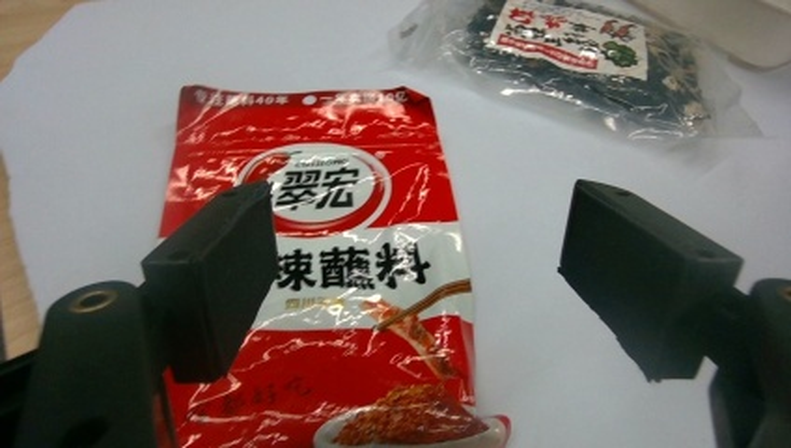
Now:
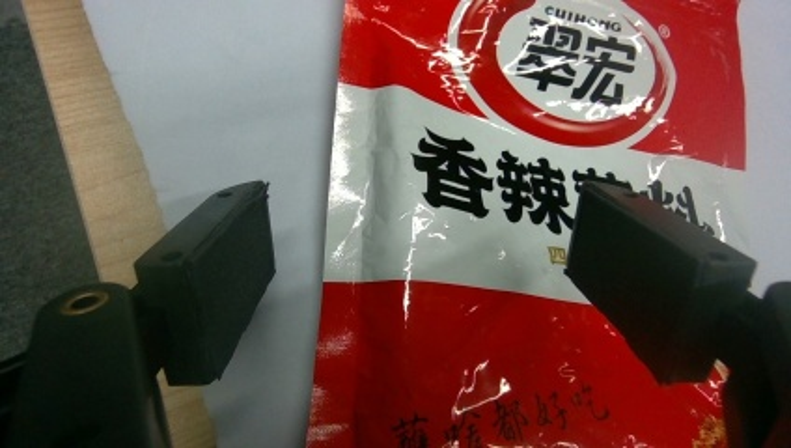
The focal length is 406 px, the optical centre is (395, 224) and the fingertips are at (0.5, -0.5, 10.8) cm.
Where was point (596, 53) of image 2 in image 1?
[330, 179]
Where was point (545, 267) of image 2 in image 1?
[281, 312]
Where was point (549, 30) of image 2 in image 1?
[298, 175]
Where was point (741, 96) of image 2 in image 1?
[445, 177]
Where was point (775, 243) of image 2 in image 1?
[499, 260]
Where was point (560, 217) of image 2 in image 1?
[303, 281]
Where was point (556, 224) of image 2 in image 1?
[298, 286]
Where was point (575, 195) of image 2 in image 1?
[319, 265]
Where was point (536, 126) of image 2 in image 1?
[292, 231]
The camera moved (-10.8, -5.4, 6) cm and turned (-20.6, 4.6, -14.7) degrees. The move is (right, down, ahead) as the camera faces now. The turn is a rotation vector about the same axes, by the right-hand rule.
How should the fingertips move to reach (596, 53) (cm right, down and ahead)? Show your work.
Match in image 1: (330, 179)
Lens distortion: small
Corrected for the turn = (330, 179) rotated by (20.6, -4.6, 14.7) degrees = (322, -6)
Parallax in x = 322 - 596 = -274 px
Pixels from centre = 322 - 395 = -73 px
Depth = (focal length · move right - pixels from centre · move ahead) / parallax = (406 · (-10.8) - (-73) · 6) / (-274) = (-4384.8 - (-438)) / (-274) = -3946.8 / (-274) = 14.4 cm
Right of the camera = (x - centre x) · depth / focal length = (596 - 395) · 14.4 / 406 = 7.1 cm
Down from the camera = (y - centre y) · depth / focal length = (53 - 224) · 14.4 / 406 = -6.1 cm
Offset = (right, down, depth) - fingertips = (7.1, -6.1, 14.4) - (0.5, -0.5, 10.8) = (6.6, -5.6, 3.6) cm
If I closed now, would that point be between the fingertips? no
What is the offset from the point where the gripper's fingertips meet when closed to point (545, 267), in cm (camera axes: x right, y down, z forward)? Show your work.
Match in image 1: (281, 312)
Lens distortion: small
Corrected for the turn = (281, 312) rotated by (20.6, -4.6, 14.7) degrees = (245, 129)
Parallax in x = 245 - 545 = -300 px
Pixels from centre = 245 - 395 = -150 px
Depth = (focal length · move right - pixels from centre · move ahead) / parallax = (406 · (-10.8) - (-150) · 6) / (-300) = (-4384.8 - (-900)) / (-300) = -3484.8 / (-300) = 11.6 cm
Right of the camera = (x - centre x) · depth / focal length = (545 - 395) · 11.6 / 406 = 4.3 cm
Down from the camera = (y - centre y) · depth / focal length = (267 - 224) · 11.6 / 406 = 1.2 cm
Offset = (right, down, depth) - fingertips = (4.3, 1.2, 11.6) - (0.5, -0.5, 10.8) = (3.8, 1.7, 0.8) cm
If I closed now, would that point be between the fingertips? no
